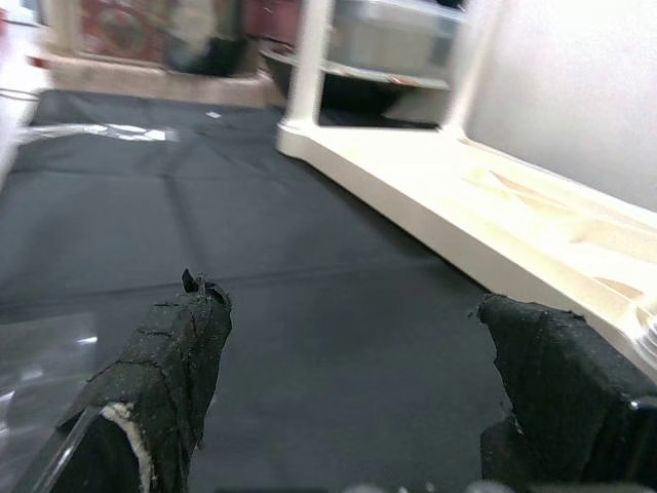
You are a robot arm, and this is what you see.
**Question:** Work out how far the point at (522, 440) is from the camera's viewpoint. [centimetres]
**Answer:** 8.6

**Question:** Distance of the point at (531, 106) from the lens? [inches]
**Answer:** 29.4

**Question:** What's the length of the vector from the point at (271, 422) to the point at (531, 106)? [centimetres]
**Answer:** 75.3

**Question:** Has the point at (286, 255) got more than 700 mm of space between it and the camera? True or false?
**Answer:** False

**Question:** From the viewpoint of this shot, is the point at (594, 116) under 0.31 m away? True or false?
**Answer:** False

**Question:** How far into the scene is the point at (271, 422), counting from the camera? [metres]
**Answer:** 0.190

